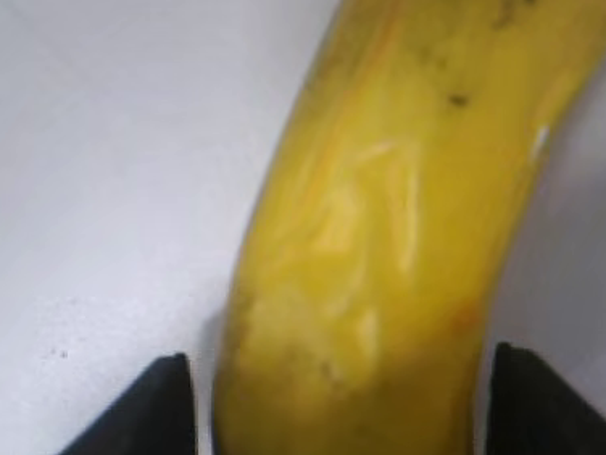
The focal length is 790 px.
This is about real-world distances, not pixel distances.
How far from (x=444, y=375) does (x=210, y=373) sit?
0.183 ft

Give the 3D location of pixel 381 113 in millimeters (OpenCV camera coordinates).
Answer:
(10, -14, 97)

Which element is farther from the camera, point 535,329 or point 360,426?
point 535,329

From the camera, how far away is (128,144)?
0.14m

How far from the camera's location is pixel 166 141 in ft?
0.46

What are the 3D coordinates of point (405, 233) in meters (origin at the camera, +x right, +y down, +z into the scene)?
(0.013, 0.001, 0.097)

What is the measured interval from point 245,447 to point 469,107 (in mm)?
52

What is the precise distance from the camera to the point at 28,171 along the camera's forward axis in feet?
0.47

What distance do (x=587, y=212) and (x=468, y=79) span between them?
50 millimetres

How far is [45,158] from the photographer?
144 mm

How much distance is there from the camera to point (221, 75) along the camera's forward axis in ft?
0.46

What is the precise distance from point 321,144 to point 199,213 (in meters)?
0.05

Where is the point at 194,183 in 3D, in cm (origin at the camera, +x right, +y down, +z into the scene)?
(-1.9, -0.8, 14.1)

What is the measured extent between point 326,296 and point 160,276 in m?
0.05

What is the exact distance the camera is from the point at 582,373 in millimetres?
135

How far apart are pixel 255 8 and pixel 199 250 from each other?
43mm

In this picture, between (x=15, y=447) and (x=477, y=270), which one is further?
(x=15, y=447)

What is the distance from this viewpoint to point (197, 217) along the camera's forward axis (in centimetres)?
14.1

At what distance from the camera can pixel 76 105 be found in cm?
14.2

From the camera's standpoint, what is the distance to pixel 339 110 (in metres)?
0.10

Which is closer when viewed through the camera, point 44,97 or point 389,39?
point 389,39
